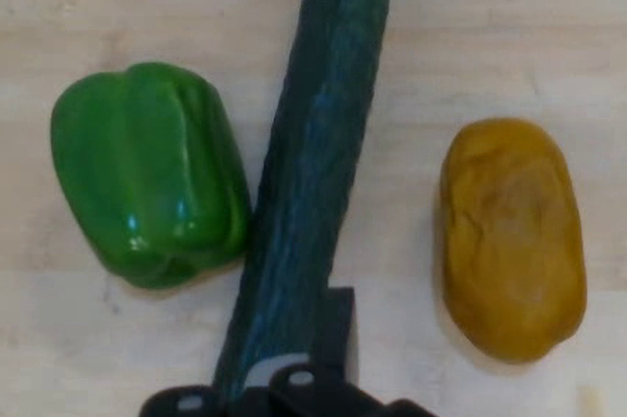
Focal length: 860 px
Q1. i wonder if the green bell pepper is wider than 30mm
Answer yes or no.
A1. yes

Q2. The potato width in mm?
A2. 50mm

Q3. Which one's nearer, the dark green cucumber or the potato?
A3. the potato

